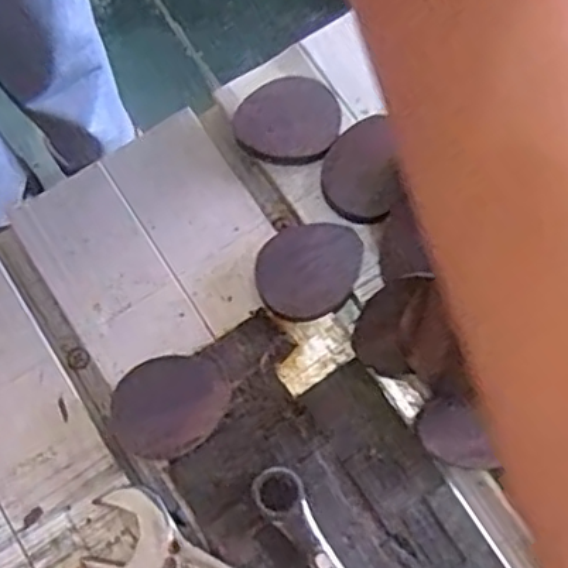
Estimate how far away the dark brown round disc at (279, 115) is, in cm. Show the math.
Opposite edges: (231, 120), (341, 120)
Physical size ≈ 4.6 cm
Size in the image = 341 − 231 = 110 px
Focal length ≈ 800 px
Distance from the camera = focal length × physical size ÷ size in the image = 800 × 4.6 ÷ 110 = 33.5 cm
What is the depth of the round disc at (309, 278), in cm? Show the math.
Opposite edges: (254, 271), (360, 270)
Physical size ≈ 4.2 cm
Size in the image = √((360 − 254)² + (271 − 270)²) = 106 px
Distance from the camera = focal length × physical size ÷ size in the image = 800 × 4.2 ÷ 106 = 31.7 cm
